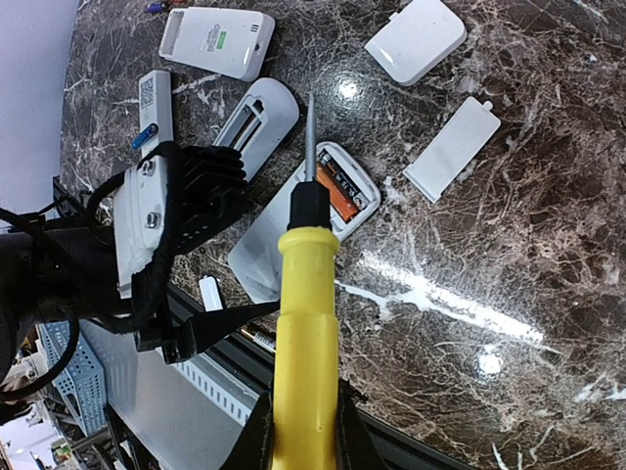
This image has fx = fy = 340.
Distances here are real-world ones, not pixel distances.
1. Between the spot at pixel (528,85) and the spot at pixel (280,133), how far is it? Round it. Reply in plain English.
Measured point to point, the spot at pixel (280,133) and the spot at pixel (528,85) are 16 cm apart.
2. Which is farther out, the spot at pixel (240,425) or the spot at pixel (280,133)? Reply in plain English.
Ranking the spot at pixel (240,425) and the spot at pixel (280,133) by depth, the farther comes out as the spot at pixel (240,425).
3. what depth is the spot at pixel (492,413) at
Round it. Reply in plain English.
The distance between the lens and the spot at pixel (492,413) is 18 cm.
